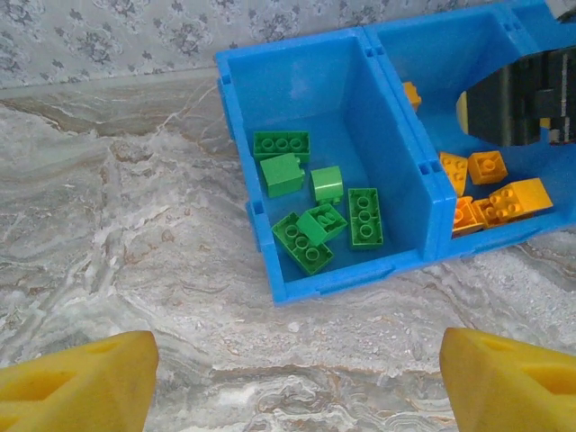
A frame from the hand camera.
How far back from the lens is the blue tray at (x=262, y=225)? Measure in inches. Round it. 11 inches.
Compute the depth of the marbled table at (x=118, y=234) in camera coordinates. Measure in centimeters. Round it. 39 centimeters.
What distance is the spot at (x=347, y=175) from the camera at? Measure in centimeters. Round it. 41 centimeters.
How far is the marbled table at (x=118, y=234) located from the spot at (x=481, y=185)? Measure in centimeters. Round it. 42 centimeters.
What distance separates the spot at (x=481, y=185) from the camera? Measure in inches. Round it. 16 inches.
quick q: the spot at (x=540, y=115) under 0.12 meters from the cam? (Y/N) N.
